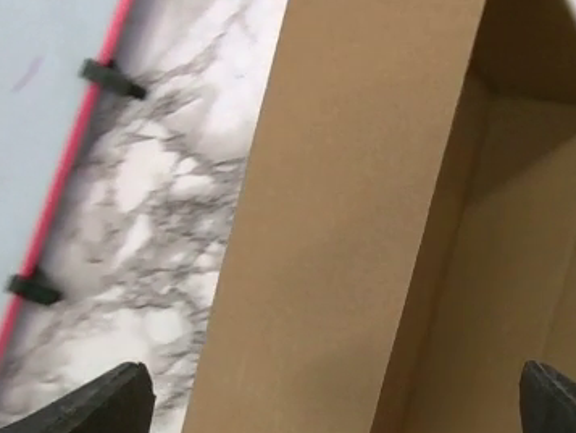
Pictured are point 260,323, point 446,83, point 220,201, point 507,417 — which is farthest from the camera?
point 220,201

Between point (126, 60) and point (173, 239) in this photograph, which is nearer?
point (173, 239)

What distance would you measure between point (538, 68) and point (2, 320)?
0.39 metres

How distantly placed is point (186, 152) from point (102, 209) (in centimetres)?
7.9

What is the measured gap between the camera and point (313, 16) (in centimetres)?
20.2

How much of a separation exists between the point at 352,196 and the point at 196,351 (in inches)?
10.91

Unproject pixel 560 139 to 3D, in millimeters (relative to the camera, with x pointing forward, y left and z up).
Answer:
(335, -134, 38)

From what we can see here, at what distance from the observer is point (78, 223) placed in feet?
1.67

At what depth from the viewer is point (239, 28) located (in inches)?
17.88

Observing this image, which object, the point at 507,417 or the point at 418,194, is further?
the point at 507,417

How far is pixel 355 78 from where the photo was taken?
191 mm

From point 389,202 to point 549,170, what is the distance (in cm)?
18.6

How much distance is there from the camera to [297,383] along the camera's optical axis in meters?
0.19

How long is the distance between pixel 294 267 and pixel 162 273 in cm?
28.0

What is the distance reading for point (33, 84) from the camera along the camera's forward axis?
0.47m

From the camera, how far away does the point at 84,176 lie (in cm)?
51.1

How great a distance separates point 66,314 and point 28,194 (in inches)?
3.38

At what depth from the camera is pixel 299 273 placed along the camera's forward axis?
19.4 centimetres

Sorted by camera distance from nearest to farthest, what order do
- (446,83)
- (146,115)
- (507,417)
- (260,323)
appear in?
(446,83) < (260,323) < (507,417) < (146,115)

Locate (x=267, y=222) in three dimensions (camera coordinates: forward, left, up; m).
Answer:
(0.202, 0.005, -0.002)

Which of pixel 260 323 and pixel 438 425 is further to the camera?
pixel 438 425

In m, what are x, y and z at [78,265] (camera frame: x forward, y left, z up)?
(0.504, 0.144, -0.035)

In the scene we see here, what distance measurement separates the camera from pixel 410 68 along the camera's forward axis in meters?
0.18
